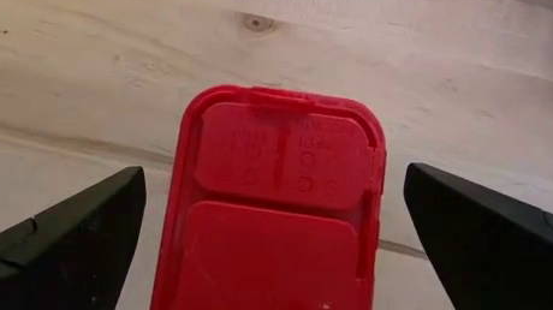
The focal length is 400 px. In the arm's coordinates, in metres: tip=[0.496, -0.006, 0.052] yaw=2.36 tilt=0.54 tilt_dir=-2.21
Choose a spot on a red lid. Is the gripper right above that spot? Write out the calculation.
Red lid: at (269, 237)
Spot straight below the gripper: (287, 188)
Offset right in the picture ≈ -0.004 m
Offset up in the picture ≈ -0.010 m
Picture right, in the arm's axes = (cos(yaw), sin(yaw)) = (cos(2.36), sin(2.36)) = (-0.710, 0.704)
Picture up, in the arm's axes = (-sin(yaw), cos(yaw)) = (-0.704, -0.710)
Move = offset right × picture right + offset up × picture up = -0.004 × (-0.710, 0.704) + (-0.010) × (-0.704, -0.710) = (0.010, 0.004) m
Goal = tip + move = (0.496, -0.006) + (0.010, 0.004) = (0.506, -0.002) m
Length of the move = √(0.010² + 0.004²) = 0.011 m
Lined up (within 0.02 m)? 0.011 < 0.02, so yes
